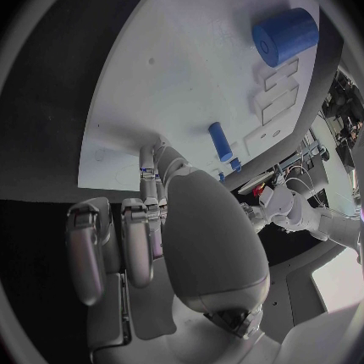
Q1. From the camera's point of view, which is nearer: the surface at (x=97, y=138) or the lone peg near (x=221, y=141)?
A1. The surface at (x=97, y=138)

Q2. Determine whether the surface at (x=268, y=210) is located at a distance greater than 10 cm from the camera. Return a boolean.
A2. True

Q3. Next: the surface at (x=200, y=115) or the surface at (x=261, y=135), which is closer to the camera?
A3. The surface at (x=200, y=115)

